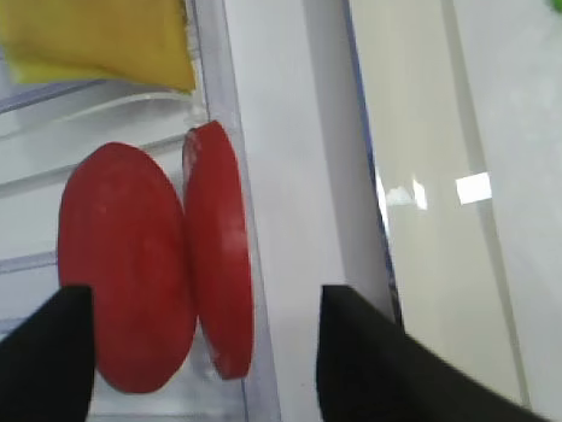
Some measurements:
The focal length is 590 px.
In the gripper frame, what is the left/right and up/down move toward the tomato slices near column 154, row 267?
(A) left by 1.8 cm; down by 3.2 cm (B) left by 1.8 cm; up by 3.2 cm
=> (A) left by 1.8 cm; down by 3.2 cm
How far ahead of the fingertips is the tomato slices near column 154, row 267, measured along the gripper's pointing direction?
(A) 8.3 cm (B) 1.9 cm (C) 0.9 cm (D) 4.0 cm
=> (A) 8.3 cm
